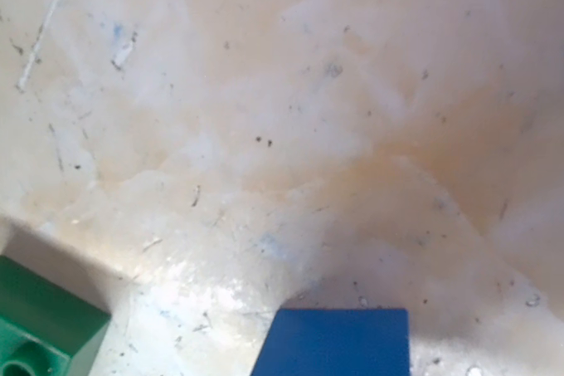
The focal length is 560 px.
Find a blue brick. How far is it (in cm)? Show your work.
Location: (332, 375)
Opposite edges: (252, 372), (410, 372)
Span in the image = 410 - 252 = 158 px
Real span ≈ 3.1 cm
Depth = focal length * real span / span in the image = 560 * 3.1 / 158 = 11.0 cm
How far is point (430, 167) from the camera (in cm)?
12.3
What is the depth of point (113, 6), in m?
0.12
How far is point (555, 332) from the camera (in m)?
0.13
